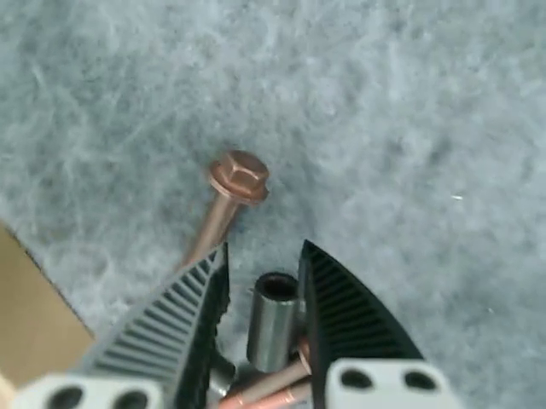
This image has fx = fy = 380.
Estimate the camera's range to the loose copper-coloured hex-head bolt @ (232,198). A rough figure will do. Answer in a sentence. The loose copper-coloured hex-head bolt @ (232,198) lies at roughly 13 cm from the camera.
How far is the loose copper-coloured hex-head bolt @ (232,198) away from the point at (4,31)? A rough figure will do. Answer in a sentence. The real-world distance between the loose copper-coloured hex-head bolt @ (232,198) and the point at (4,31) is approximately 8 cm.
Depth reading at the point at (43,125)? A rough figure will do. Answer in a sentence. The range from the camera to the point at (43,125) is 13 cm.
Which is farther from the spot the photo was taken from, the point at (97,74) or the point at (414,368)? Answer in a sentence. Looking at the point at (97,74) and the point at (414,368), the one further back is the point at (97,74).
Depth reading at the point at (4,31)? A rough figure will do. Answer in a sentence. The point at (4,31) is at a depth of 11 cm.
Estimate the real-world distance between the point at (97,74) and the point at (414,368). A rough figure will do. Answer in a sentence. The real-world distance between the point at (97,74) and the point at (414,368) is approximately 12 cm.
